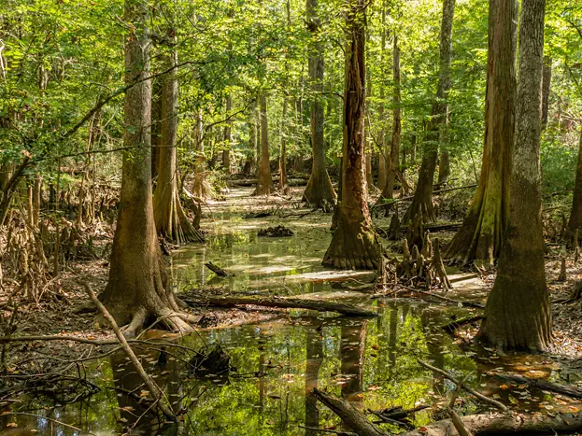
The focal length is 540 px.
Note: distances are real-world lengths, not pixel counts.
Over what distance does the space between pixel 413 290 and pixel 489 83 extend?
19.1 feet

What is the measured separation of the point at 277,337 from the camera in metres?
7.49

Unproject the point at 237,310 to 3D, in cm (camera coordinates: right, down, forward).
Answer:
(-87, 152, 882)

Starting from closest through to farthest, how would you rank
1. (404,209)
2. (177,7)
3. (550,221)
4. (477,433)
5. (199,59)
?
1. (477,433)
2. (199,59)
3. (177,7)
4. (550,221)
5. (404,209)

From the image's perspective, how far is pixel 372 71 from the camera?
2674cm

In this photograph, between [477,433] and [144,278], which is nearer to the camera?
[477,433]

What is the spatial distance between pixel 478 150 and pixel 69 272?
1482 cm

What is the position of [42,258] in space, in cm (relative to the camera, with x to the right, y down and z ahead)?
(-384, 62, 830)

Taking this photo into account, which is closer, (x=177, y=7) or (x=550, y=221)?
(x=177, y=7)

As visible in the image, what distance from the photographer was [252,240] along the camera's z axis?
16.4 m

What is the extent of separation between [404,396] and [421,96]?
14.9 meters

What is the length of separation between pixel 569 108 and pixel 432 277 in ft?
58.1

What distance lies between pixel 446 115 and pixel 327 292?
940cm

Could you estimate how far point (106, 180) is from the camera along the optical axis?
18.2m

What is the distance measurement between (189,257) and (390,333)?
7202 mm

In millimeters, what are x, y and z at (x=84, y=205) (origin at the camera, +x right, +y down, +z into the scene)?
(-5965, -351, 15527)

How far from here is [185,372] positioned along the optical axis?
6.27 meters

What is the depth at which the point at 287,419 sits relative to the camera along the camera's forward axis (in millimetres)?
5039

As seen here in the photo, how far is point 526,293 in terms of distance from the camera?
21.1 feet

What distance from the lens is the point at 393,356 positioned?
665cm

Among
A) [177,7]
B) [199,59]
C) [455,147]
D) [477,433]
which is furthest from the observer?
[455,147]

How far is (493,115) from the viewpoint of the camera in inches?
456

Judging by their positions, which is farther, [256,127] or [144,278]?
[256,127]
